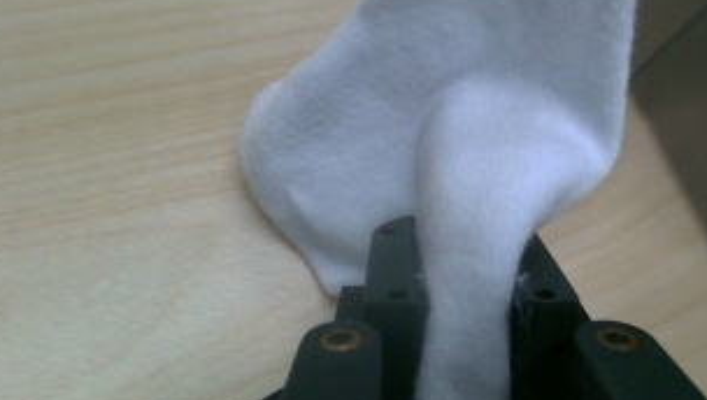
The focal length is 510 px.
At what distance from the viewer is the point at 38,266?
0.108 metres

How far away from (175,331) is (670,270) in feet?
0.426

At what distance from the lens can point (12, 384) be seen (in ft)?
0.328

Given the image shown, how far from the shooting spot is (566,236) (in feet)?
0.431

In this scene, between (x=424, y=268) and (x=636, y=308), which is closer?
(x=424, y=268)

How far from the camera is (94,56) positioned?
0.125m

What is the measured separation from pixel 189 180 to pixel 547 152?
0.078 meters

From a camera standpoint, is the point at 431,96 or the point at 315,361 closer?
the point at 315,361

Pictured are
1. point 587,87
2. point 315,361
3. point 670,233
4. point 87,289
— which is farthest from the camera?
point 670,233

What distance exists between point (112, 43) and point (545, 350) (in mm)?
118

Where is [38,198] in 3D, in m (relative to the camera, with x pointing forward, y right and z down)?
(0.112, -0.066, 0.000)

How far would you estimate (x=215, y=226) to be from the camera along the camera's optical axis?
0.117 m

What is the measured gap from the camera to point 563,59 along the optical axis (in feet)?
0.279

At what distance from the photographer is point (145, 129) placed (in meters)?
0.121

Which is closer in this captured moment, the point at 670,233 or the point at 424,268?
the point at 424,268

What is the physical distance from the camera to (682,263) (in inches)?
5.31

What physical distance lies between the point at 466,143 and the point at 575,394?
45mm

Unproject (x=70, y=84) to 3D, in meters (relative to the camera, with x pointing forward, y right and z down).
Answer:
(0.122, -0.064, -0.026)

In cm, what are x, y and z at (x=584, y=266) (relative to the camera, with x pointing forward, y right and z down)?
(13.0, 6.2, 1.8)

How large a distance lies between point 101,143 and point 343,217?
6.1cm

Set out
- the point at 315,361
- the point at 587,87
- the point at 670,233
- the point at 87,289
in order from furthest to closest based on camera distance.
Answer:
the point at 670,233
the point at 87,289
the point at 587,87
the point at 315,361

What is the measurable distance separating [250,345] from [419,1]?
77 mm

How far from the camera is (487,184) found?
0.086m
